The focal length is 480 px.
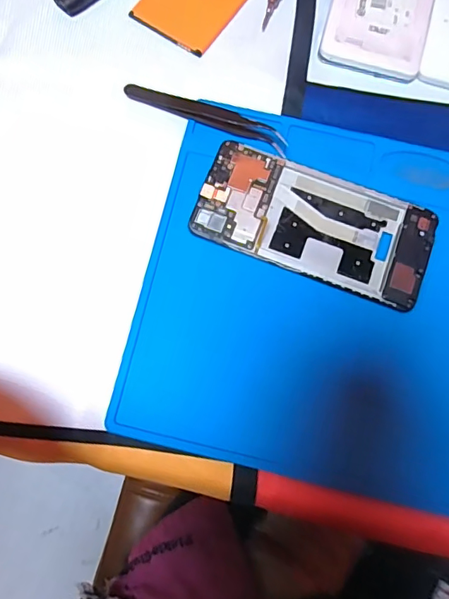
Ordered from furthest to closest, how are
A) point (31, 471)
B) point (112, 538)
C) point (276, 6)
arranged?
point (31, 471) > point (112, 538) > point (276, 6)

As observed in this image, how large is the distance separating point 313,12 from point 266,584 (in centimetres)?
45.9

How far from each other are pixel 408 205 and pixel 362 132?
65 millimetres

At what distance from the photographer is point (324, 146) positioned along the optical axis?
0.330 meters

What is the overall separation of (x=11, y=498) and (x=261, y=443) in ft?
2.902

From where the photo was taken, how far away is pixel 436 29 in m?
0.351

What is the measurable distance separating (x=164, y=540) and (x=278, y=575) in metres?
0.102

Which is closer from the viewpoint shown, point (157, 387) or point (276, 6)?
point (157, 387)

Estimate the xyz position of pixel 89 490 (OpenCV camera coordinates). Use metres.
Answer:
(-0.278, 0.394, 1.003)

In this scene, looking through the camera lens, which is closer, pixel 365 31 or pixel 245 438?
pixel 245 438

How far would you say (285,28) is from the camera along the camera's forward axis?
13.90 inches

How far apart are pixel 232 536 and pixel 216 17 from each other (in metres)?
0.425

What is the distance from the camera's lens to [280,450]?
0.292 meters

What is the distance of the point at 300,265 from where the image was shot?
30.8 cm

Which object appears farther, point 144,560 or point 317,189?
point 144,560

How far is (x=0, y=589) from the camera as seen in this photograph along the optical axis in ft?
3.083

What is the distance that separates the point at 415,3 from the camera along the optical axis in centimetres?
35.1

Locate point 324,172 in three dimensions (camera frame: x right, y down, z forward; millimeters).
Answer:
(67, -85, 324)

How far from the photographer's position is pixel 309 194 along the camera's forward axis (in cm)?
32.0

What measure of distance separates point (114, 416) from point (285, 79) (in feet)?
0.839

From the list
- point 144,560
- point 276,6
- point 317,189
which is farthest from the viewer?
point 144,560

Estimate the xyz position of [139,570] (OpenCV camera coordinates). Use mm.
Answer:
(-73, 232, 419)

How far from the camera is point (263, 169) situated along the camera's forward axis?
1.045ft
